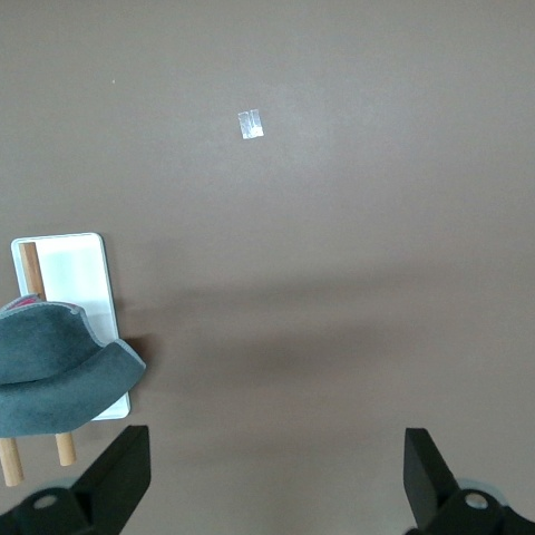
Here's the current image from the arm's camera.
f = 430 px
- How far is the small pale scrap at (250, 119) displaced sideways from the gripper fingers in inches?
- For the fingers to line up with the small pale scrap at (250, 119), the hand should shift 2.2in left.
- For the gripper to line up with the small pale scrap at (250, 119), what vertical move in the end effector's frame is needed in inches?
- Measured in the wrist cam image, the small pale scrap at (250, 119)'s vertical distance from the end effector's aim line is 8.3in up.
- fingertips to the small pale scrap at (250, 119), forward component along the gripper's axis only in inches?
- In the gripper's forward direction, the gap from the tips to the small pale scrap at (250, 119) measures 14.1in.
